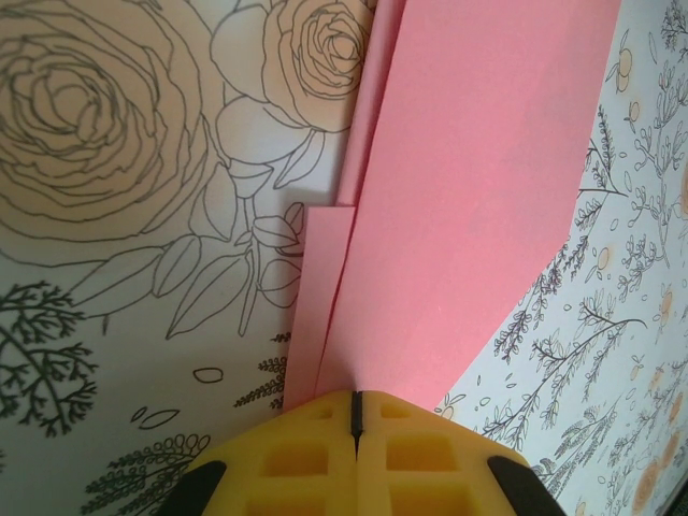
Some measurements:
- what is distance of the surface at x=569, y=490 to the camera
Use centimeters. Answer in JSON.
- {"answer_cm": 19.1}
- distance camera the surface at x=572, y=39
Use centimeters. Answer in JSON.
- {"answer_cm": 11.7}
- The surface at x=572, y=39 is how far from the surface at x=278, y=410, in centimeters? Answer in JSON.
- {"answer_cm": 12.5}
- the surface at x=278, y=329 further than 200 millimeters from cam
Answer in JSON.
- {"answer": false}
